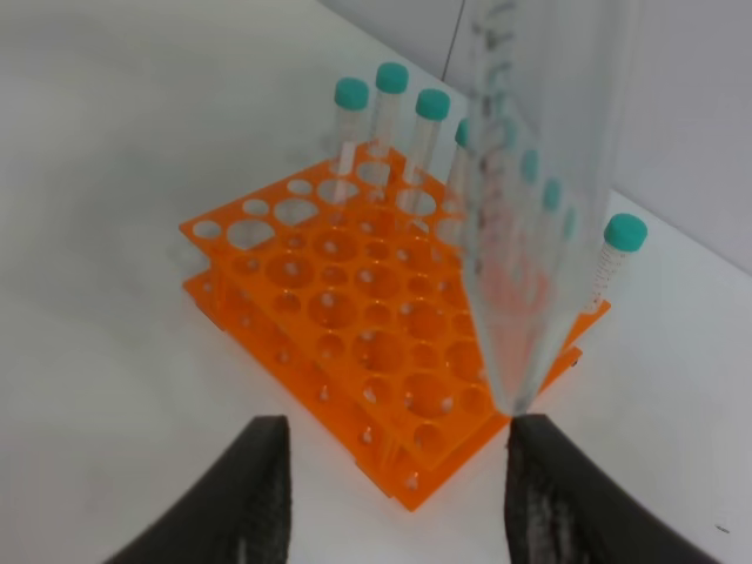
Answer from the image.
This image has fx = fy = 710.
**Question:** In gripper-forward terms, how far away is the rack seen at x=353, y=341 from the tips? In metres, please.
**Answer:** Approx. 0.249 m.

